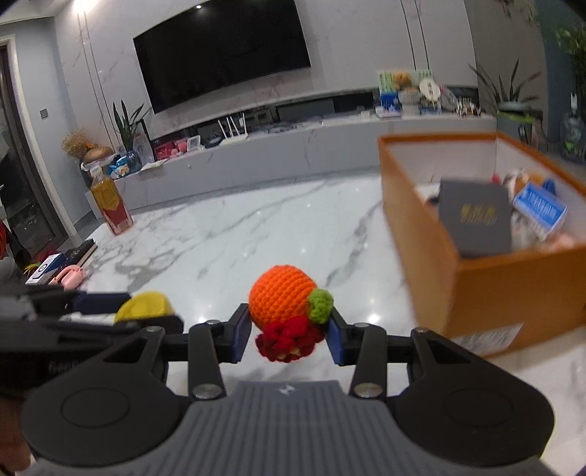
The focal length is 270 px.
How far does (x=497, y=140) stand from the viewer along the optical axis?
1.057 ft

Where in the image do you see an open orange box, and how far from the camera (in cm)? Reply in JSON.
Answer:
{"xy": [513, 278], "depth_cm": 12.6}

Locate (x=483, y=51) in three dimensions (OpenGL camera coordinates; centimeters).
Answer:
(134.8, 135.7, -117.1)

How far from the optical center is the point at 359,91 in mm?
1628

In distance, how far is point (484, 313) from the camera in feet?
0.480

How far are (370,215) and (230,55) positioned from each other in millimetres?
1676

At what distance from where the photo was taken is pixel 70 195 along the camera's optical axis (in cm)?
202.7

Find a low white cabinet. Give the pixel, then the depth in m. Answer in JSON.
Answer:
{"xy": [293, 143], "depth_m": 1.632}

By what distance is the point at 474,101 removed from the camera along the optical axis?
1.445 metres

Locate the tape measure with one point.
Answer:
(145, 311)

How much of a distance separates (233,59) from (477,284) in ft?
6.221

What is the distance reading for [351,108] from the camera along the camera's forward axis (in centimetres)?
172.5

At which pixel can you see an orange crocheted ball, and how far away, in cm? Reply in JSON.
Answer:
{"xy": [282, 302], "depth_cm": 12.9}

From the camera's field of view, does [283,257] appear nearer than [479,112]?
Yes

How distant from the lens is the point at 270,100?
1.726 meters

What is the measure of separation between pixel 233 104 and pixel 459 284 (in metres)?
1.998

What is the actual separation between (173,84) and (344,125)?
4.118ft

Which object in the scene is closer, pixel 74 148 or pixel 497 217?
pixel 497 217

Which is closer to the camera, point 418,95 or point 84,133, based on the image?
point 418,95

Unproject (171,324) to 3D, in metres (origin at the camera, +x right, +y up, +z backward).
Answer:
(-0.077, -0.051, -0.162)

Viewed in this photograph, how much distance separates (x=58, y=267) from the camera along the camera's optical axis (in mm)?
478
